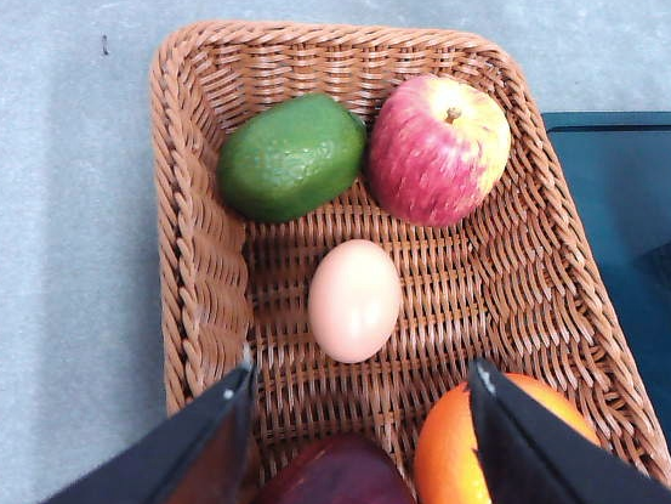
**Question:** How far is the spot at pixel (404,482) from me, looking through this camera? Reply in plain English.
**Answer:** The camera sees the spot at pixel (404,482) at a depth of 20.5 centimetres.

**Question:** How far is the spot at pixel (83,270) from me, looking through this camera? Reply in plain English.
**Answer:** The camera sees the spot at pixel (83,270) at a depth of 28.3 centimetres.

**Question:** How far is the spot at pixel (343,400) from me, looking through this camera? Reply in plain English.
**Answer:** The camera sees the spot at pixel (343,400) at a depth of 26.7 centimetres.

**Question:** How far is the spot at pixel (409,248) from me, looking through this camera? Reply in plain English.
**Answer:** The camera sees the spot at pixel (409,248) at a depth of 30.7 centimetres.

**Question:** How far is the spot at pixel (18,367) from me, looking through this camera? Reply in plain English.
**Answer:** The camera sees the spot at pixel (18,367) at a depth of 26.0 centimetres.

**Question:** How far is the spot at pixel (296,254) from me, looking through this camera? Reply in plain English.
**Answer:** The camera sees the spot at pixel (296,254) at a depth of 29.3 centimetres.

